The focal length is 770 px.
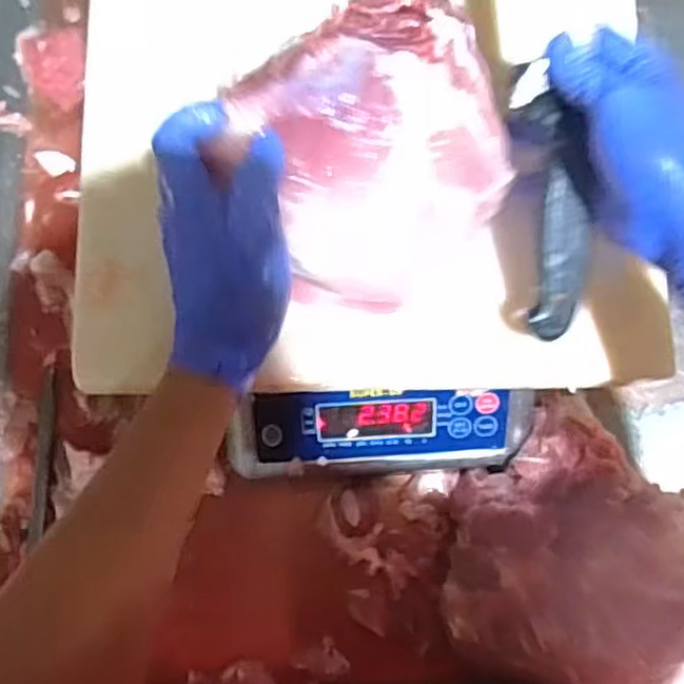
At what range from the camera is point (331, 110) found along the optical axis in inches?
15.74

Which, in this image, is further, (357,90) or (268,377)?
(268,377)

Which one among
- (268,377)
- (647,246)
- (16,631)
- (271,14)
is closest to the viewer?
(16,631)

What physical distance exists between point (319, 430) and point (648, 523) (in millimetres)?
233

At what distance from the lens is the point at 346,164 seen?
1.317ft

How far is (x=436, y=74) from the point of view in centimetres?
40.9

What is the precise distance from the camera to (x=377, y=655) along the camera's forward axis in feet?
1.81

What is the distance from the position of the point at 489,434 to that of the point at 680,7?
0.44m

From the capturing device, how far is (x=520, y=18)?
0.54 meters

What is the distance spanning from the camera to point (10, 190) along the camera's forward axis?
65.4 cm

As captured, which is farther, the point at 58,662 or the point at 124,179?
the point at 124,179

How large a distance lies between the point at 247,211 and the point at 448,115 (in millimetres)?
115

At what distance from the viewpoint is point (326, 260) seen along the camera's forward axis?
43.3 centimetres

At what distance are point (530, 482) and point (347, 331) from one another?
182 mm

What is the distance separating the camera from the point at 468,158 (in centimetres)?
41.7

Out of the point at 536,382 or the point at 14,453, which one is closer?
the point at 536,382

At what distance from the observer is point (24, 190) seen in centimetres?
65.6

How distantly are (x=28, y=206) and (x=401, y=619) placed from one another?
0.45 m

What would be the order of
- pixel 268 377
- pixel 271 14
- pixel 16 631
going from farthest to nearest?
1. pixel 271 14
2. pixel 268 377
3. pixel 16 631

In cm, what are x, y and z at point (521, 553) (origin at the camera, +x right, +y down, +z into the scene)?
(12.3, 14.6, 51.6)

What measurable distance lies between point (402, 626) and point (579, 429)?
19.5 cm

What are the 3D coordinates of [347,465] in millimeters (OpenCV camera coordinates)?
(4, 93, 569)

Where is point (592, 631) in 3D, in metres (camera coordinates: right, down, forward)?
(0.168, 0.194, 0.497)
